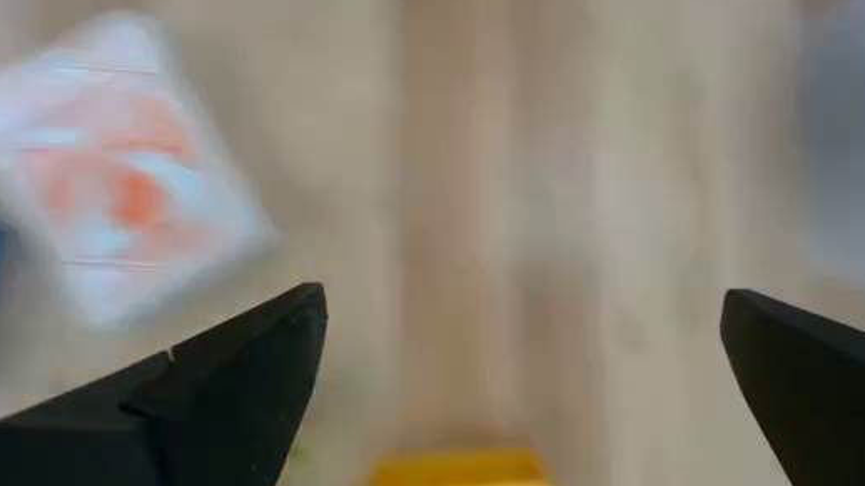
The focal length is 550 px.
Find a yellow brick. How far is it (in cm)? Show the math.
Pixel: (450, 480)
Edges: (368, 481), (550, 481)
Size in the image = 550 − 368 = 182 px
Real size ≈ 6.3 cm
Depth = focal length × real size / size in the image = 550 × 6.3 / 182 = 19.0 cm
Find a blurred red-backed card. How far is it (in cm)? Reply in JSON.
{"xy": [109, 187], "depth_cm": 18.4}
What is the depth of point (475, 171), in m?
0.217
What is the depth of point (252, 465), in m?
0.080
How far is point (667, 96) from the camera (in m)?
0.227
